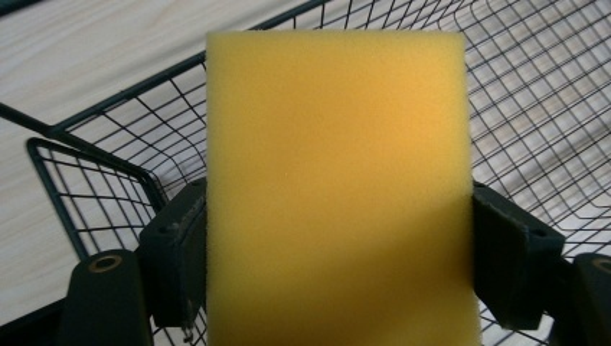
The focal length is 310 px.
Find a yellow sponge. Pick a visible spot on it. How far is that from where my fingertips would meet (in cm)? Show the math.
Where the fingertips would meet: pixel (333, 191), depth: about 11.2 cm
Yellow sponge: pixel (340, 162), depth: about 7.4 cm
Ahead = object depth - fingertip depth = 7.4 - 11.2 = -3.8 cm
Right of the fingertips: about -0.2 cm
Down from the fingertips: about -0.9 cm
Straight-line distance = sqrt(ahead^2 + right^2 + down^2) = sqrt((-3.8)^2 + (-0.2)^2 + (-0.9)^2) = 3.9 cm
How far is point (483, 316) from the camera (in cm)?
16.7
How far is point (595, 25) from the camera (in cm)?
20.5
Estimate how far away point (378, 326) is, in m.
0.07
